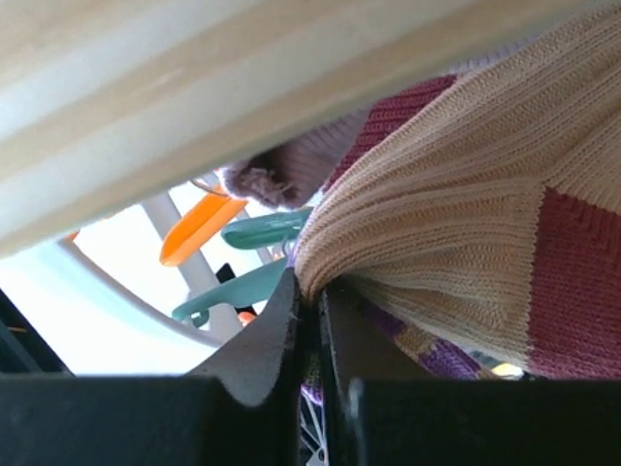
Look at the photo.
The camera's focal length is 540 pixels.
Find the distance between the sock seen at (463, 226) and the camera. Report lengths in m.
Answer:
0.126 m, roughly.
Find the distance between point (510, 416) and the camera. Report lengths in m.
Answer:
0.033 m, roughly.
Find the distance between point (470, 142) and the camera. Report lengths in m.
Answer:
0.126 m, roughly.
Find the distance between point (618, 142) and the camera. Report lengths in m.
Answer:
0.125 m, roughly.
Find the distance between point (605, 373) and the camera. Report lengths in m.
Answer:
0.127 m, roughly.
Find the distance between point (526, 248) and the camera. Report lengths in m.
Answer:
0.129 m, roughly.
